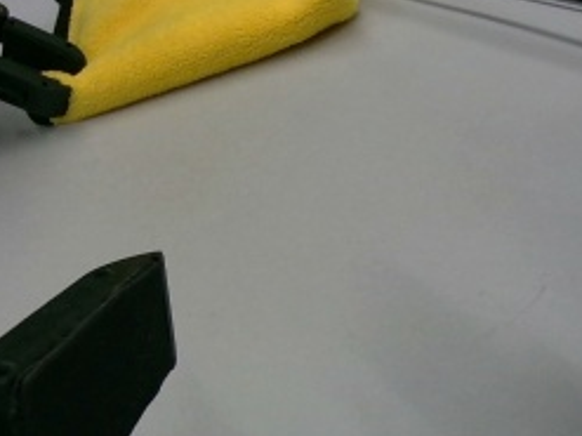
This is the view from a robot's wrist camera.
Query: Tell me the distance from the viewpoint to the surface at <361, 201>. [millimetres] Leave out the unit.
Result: 187
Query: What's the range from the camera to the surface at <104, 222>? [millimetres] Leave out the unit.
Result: 235
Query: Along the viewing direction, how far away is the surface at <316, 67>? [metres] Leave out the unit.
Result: 0.25
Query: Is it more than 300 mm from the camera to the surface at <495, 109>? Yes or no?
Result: no
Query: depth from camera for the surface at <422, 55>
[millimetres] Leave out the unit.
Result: 229
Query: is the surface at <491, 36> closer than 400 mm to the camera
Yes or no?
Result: yes
